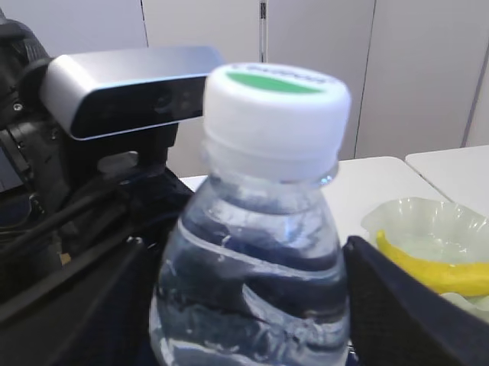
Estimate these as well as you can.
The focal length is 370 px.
Check whether the bottle located at 250,289 sits less than 0.02 m away from the jaw tips. (Y/N) N.
